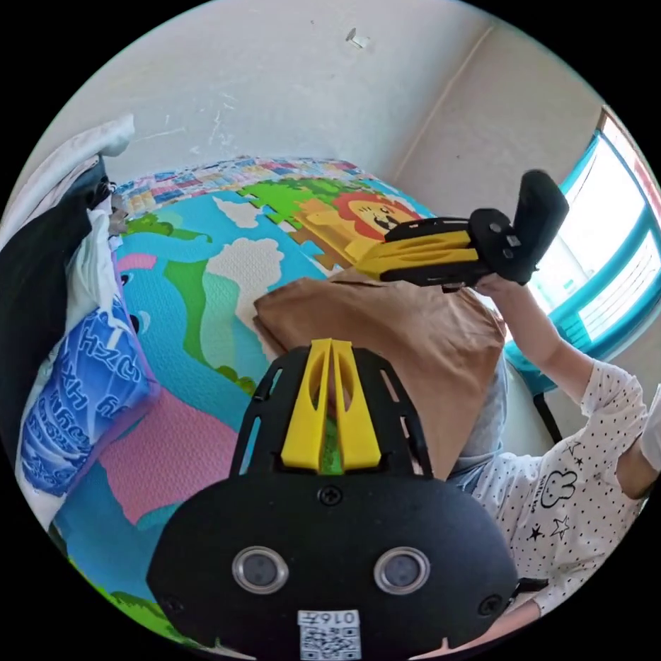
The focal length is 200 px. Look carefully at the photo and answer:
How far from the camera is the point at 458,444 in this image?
0.244m

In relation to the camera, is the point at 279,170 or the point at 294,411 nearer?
the point at 294,411

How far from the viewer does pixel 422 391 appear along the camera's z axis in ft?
0.881

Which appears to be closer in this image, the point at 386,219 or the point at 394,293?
the point at 394,293

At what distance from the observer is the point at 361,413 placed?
0.244 feet

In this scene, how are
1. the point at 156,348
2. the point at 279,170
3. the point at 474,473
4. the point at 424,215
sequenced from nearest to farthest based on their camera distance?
the point at 156,348
the point at 474,473
the point at 279,170
the point at 424,215

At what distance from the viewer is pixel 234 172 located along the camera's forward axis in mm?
569

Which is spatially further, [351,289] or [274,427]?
[351,289]

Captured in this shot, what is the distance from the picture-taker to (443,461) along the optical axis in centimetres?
22.7

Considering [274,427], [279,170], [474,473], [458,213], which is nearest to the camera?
[274,427]

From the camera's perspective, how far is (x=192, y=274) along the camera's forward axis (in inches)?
11.18

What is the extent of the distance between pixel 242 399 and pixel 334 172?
3.490ft

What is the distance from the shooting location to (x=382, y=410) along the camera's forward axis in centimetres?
7.5

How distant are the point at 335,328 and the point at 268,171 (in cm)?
75.9

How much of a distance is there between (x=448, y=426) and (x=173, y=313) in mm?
452

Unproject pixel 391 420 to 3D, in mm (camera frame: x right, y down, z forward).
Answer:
(24, 35, 71)

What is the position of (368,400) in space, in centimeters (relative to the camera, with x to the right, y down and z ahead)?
(1.6, 2.9, 7.9)

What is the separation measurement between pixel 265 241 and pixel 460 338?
44.2cm

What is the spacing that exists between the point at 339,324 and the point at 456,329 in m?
0.260

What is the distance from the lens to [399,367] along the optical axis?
27.3 cm

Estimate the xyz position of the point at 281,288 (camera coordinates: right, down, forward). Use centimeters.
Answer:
(-6.5, -5.6, 25.6)

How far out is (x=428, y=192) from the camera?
1.526m

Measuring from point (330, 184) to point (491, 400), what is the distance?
38.15 inches
